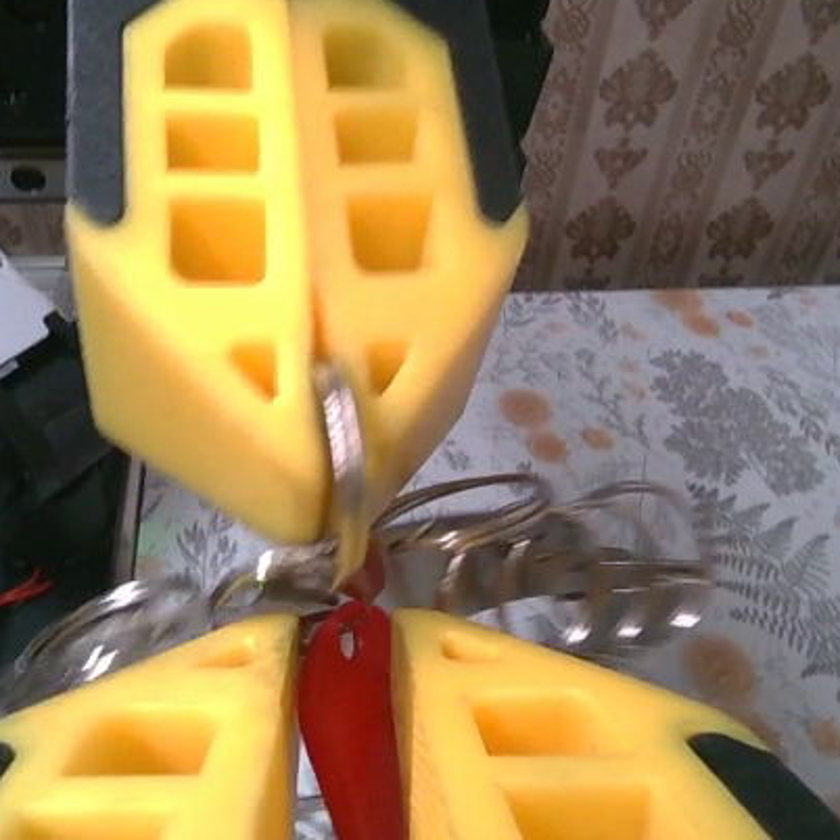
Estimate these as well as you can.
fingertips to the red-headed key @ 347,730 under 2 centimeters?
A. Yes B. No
A.

